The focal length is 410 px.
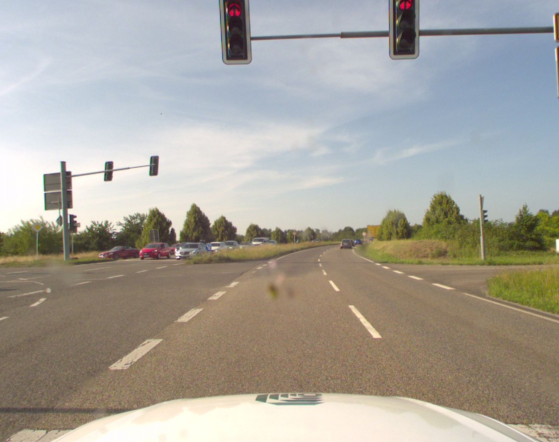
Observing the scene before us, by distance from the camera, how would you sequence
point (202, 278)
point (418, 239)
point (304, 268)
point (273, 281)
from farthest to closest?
point (418, 239)
point (304, 268)
point (202, 278)
point (273, 281)

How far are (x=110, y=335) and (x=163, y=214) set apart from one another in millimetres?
64304

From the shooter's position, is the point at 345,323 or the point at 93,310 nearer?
the point at 345,323

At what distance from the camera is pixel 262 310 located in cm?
875

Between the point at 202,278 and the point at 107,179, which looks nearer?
the point at 202,278

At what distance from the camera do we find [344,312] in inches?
335

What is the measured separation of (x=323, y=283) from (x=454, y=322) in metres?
7.22

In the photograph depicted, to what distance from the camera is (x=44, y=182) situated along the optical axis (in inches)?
1185

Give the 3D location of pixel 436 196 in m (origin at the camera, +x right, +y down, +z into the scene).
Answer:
(17.68, -2.72, 45.54)

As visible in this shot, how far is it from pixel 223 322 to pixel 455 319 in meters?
4.43

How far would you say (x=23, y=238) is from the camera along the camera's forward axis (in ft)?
188

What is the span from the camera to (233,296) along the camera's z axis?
11198mm

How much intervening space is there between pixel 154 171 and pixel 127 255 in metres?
15.3

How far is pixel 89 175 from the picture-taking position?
95.9 feet

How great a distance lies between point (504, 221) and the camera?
31.1 m

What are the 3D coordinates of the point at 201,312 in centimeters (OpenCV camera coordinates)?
(-167, 195, 866)

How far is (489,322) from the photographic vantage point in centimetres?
730

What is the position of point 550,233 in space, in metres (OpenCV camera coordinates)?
(18.97, 0.88, 28.15)

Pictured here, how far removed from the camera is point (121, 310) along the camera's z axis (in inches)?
356

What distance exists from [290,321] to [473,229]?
1084 inches

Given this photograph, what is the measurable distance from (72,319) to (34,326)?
31.1 inches

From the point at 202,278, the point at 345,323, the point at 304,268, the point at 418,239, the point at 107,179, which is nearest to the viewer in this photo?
the point at 345,323
